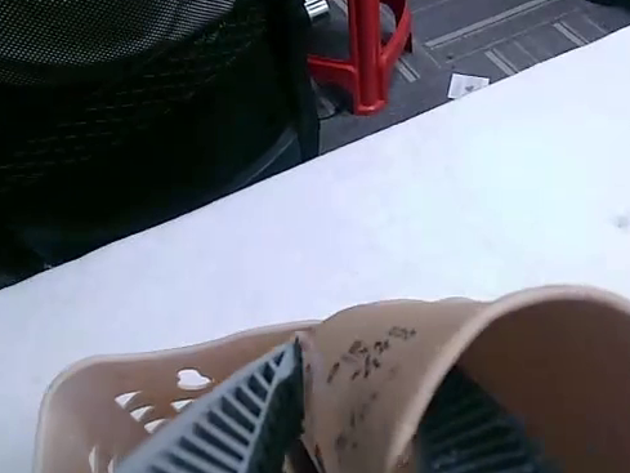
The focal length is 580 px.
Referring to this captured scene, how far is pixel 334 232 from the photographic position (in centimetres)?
40.2

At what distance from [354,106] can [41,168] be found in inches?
37.13

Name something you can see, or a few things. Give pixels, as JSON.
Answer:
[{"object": "cup", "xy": [568, 418]}]

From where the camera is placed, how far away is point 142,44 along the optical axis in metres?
0.594

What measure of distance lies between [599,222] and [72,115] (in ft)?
1.695

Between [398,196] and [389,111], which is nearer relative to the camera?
[398,196]

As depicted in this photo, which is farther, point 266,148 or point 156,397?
point 266,148

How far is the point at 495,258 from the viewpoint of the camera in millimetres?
380

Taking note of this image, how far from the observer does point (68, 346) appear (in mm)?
371

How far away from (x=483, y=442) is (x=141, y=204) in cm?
68.4

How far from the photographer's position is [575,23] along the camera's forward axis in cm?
162.8

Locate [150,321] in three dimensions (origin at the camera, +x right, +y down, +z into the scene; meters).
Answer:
(-0.105, 0.054, 0.376)

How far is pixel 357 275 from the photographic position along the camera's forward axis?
38.2 centimetres

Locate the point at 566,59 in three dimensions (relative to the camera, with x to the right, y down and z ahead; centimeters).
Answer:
(20.8, -14.6, 48.0)

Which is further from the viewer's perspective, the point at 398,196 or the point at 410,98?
the point at 410,98

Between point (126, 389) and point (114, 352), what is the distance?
174 millimetres

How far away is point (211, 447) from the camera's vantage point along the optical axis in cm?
9.6

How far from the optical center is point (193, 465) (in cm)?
9.3
